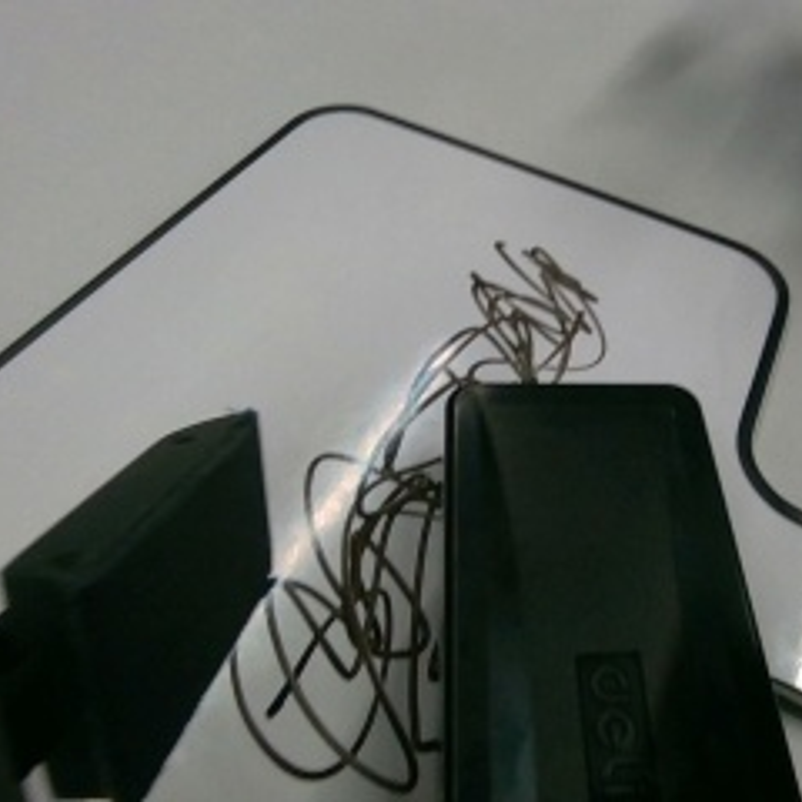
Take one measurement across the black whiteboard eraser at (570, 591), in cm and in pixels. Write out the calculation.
Real size ≈ 4.8 cm
Edges: (449, 591), (746, 591)
Size in the image = 746 - 449 = 297 px
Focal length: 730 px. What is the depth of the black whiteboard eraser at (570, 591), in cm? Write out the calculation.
Distance = focal length · real size / size in the image = 730 · 4.8 / 297 = 11.8 cm
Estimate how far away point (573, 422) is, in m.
0.133
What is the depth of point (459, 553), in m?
0.117
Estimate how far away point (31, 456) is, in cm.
15.3
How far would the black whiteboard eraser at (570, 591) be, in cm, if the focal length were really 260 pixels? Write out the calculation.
Distance = focal length · real size / size in the image = 260 · 4.8 / 297 = 4.2 cm
